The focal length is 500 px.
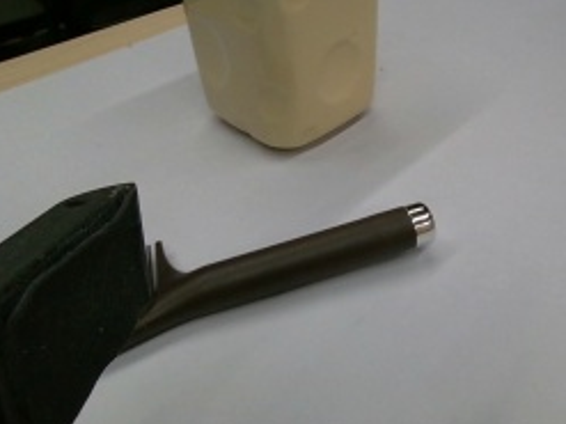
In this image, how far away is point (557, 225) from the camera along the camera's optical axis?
0.716 feet

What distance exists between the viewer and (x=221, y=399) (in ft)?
0.58

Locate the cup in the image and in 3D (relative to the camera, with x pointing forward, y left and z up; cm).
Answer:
(278, 28), at (22.4, 0.1, 8.2)

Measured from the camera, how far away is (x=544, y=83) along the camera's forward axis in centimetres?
31.2

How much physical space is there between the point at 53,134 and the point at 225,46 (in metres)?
0.13

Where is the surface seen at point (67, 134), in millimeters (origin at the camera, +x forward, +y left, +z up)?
(315, 126, 47)

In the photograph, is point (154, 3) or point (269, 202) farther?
point (154, 3)

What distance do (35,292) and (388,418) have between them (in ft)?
0.43

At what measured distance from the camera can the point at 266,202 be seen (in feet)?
0.82

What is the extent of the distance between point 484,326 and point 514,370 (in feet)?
0.07

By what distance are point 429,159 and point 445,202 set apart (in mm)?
36

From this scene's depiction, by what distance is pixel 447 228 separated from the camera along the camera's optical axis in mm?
224

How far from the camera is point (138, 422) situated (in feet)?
0.57

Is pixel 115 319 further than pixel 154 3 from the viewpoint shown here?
No

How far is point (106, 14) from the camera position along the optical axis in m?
1.07

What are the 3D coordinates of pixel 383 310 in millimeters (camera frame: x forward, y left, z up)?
(196, -40, -39)

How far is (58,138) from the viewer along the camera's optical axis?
311 millimetres
